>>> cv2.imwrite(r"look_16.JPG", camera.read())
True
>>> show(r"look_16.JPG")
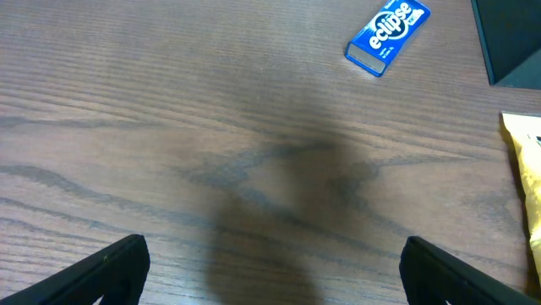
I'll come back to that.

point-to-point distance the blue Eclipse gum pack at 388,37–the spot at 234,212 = 7 inches
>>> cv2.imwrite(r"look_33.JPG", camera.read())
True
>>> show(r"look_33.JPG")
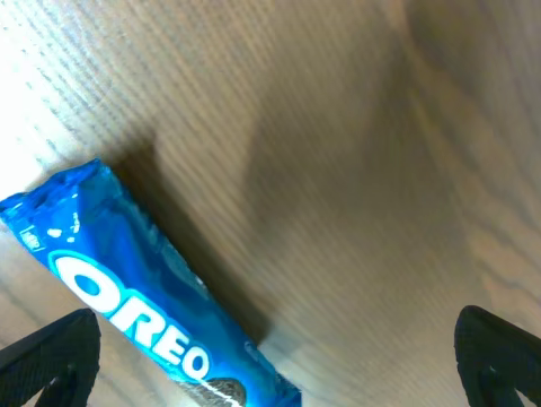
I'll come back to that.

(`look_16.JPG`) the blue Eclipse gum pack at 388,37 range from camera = 9 inches
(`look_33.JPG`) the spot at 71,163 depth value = 7 inches
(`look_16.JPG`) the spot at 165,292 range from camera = 7 inches
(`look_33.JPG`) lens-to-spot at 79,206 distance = 5 inches
